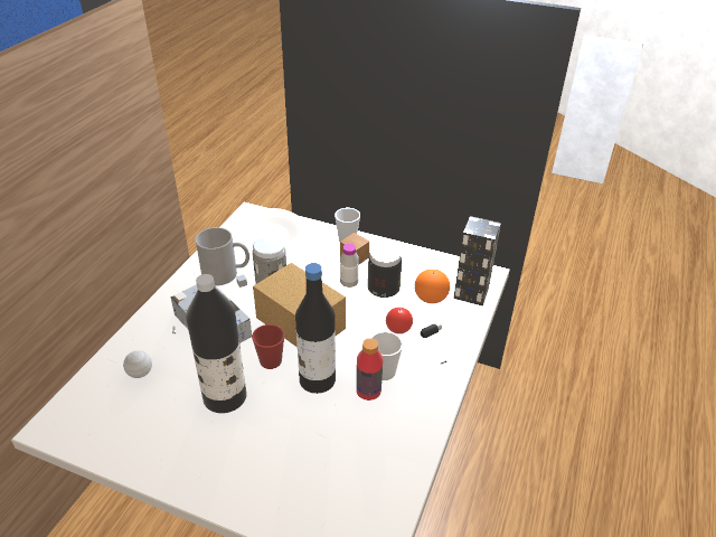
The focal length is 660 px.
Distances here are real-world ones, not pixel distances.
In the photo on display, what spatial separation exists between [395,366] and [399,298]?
257 mm

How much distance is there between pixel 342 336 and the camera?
1.484 meters

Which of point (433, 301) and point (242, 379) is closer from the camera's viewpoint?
point (242, 379)

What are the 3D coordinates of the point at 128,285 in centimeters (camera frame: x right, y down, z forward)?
(-65.2, 4.9, 187.9)

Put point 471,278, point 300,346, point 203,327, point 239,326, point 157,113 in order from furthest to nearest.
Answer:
1. point 157,113
2. point 471,278
3. point 239,326
4. point 300,346
5. point 203,327

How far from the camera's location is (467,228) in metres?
1.472

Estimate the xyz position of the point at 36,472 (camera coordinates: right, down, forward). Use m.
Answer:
(-0.832, 0.528, 1.714)

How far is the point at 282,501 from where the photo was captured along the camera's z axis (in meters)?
1.167

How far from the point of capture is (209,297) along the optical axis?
1156 millimetres

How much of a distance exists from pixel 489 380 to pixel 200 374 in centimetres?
128.1

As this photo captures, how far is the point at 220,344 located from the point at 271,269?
1.231ft

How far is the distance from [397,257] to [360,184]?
1.981 feet

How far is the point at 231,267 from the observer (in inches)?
63.03

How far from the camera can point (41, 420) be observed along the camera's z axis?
129.5 centimetres

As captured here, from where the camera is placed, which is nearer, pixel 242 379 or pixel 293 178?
pixel 242 379

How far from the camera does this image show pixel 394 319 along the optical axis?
1459 mm

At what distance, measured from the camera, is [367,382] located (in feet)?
4.296

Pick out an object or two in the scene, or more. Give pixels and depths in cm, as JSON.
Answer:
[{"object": "cup", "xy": [347, 222], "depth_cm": 168.7}, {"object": "jar", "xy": [267, 256], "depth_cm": 152.3}, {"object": "box", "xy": [477, 260], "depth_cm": 149.2}]
